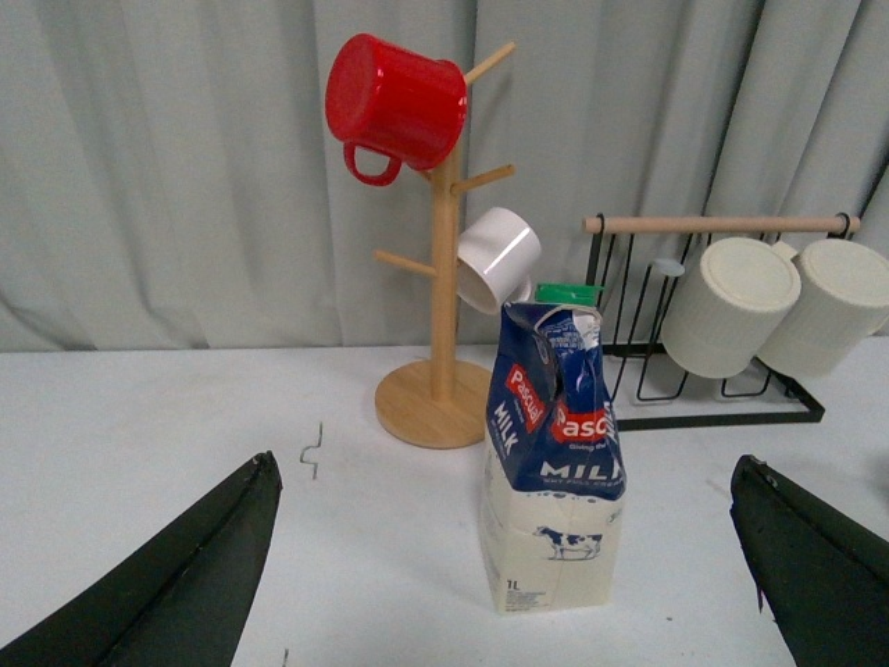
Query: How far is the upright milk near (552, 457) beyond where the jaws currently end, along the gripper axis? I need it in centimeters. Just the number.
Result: 13.9
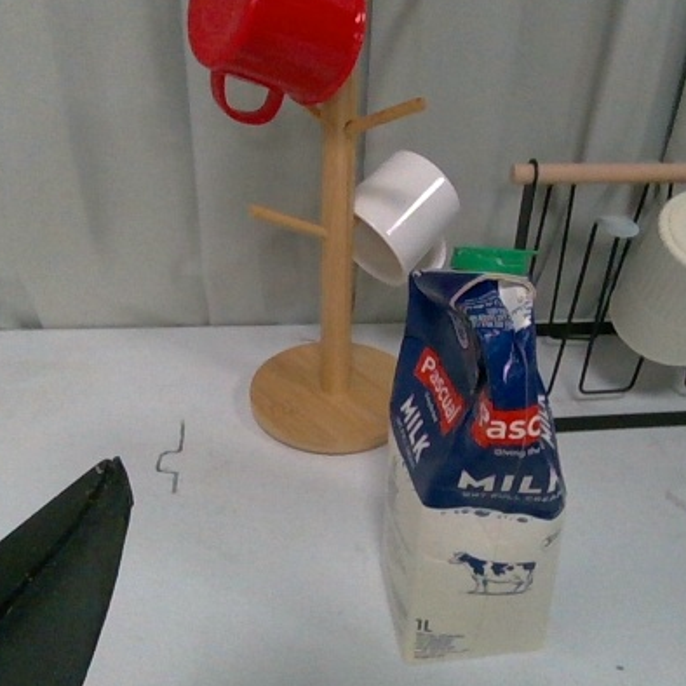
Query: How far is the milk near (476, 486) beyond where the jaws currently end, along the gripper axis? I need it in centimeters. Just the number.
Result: 13.8
